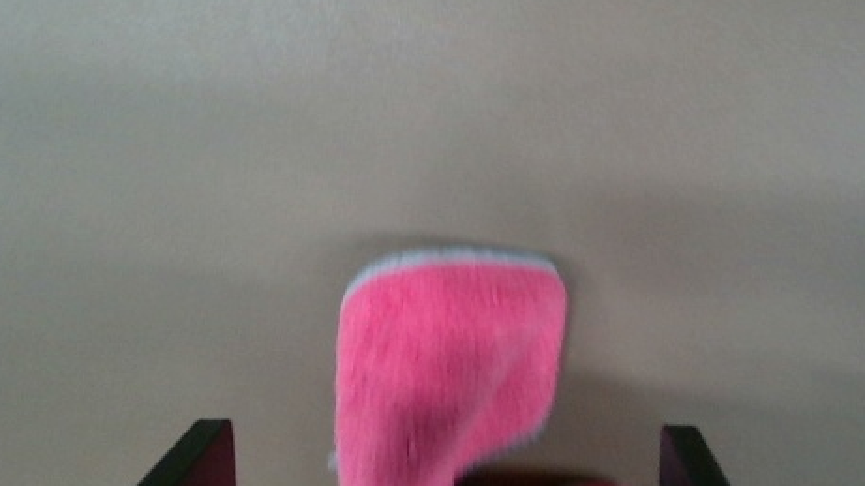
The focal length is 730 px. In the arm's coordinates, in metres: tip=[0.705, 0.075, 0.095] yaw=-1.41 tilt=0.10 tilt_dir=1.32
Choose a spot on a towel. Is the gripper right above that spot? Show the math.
Towel: pixel (449, 333)
Spot straight below the gripper: (478, 371)
Gap right in the image: about -0.008 m
Gap up in the image: about 0.012 m
Image right, in the arm's axes = (cos(yaw), sin(yaw)) = (cos(-1.41), sin(-1.41)) = (0.160, -0.987)
Image up, in the arm's axes = (-sin(yaw), cos(yaw)) = (0.987, 0.160)
Move = gap right * image right + gap up * image up = -0.008 * (0.160, -0.987) + 0.012 * (0.987, 0.160) = (0.011, 0.010) m
Goal = tip + move = (0.705, 0.075) + (0.011, 0.010) = (0.716, 0.085) m
Distance to move = sqrt(0.011^2 + 0.010^2) = 0.015 m
Lined up (within 0.02 m)? 0.015 < 0.02, so yes
